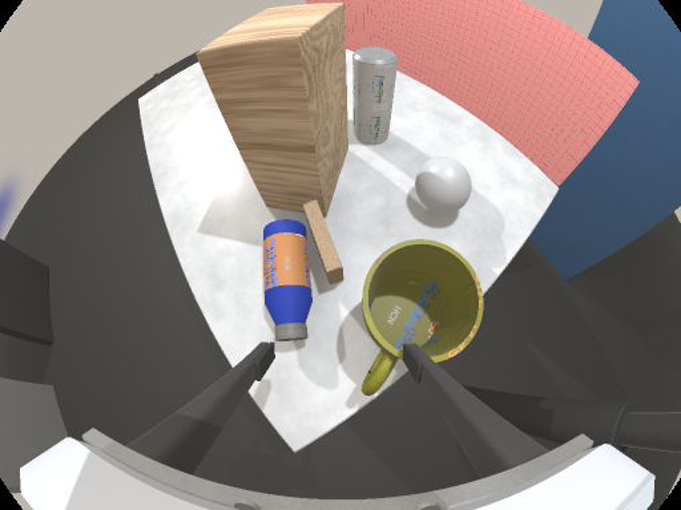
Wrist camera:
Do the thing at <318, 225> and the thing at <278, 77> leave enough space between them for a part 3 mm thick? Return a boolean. True
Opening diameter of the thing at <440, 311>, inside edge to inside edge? 82 mm.
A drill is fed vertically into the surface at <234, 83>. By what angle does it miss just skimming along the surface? 0°.
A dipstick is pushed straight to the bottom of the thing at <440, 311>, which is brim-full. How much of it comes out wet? 78 mm.
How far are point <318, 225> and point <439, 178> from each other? 132 mm.
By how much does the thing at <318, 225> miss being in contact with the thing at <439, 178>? 110 mm.
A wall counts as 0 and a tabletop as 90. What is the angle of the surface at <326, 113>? 0°.
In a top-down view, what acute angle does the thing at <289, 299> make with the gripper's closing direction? 82°.
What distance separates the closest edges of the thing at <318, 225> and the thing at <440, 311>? 30 mm.
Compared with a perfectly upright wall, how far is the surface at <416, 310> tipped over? 90°.
